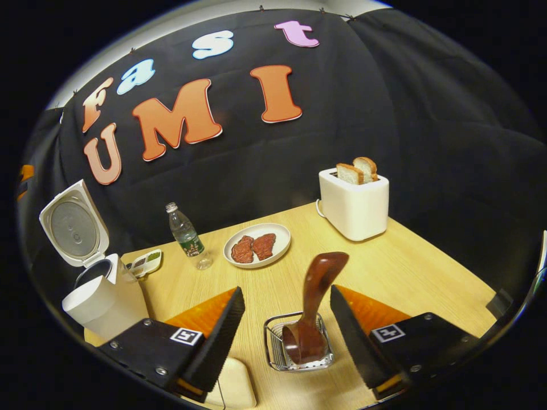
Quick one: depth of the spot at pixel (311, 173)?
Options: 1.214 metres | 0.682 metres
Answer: 0.682 metres
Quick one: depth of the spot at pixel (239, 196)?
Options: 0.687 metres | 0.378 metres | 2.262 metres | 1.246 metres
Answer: 0.687 metres
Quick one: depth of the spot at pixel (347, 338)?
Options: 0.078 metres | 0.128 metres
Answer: 0.078 metres
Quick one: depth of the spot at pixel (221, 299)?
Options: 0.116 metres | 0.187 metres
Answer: 0.116 metres
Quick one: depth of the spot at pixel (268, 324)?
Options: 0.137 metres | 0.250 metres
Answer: 0.250 metres
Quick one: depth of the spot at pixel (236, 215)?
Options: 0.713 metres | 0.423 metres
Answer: 0.713 metres
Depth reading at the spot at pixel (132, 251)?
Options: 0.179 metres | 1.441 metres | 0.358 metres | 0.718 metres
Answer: 0.718 metres
